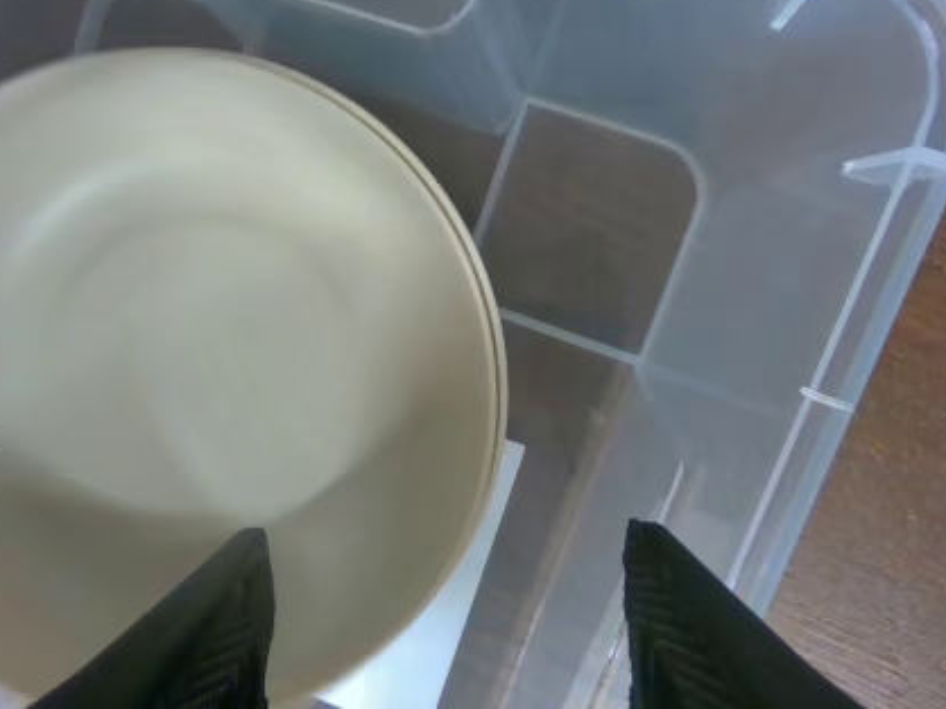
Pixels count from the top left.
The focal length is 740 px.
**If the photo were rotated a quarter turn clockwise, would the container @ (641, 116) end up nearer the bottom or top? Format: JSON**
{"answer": "bottom"}

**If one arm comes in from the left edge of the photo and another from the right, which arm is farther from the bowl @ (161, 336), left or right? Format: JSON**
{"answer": "right"}

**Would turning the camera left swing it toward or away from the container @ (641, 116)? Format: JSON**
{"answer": "away from"}

